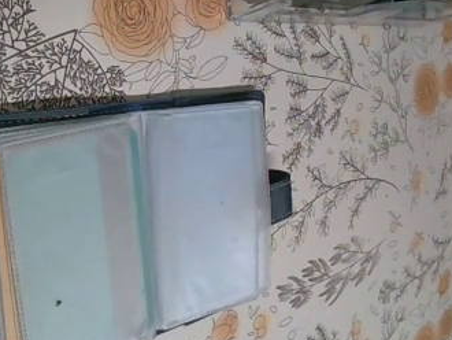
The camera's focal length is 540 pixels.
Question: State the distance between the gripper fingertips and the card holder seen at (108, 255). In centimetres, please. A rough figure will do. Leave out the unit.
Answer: 12

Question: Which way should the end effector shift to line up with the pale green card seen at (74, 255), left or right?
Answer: left

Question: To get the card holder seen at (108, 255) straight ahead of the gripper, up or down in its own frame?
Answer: down

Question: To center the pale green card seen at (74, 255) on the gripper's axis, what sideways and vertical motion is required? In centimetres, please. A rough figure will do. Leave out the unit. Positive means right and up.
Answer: [-4, -6]

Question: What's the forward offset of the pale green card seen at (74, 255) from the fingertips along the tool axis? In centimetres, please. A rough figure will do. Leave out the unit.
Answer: 9

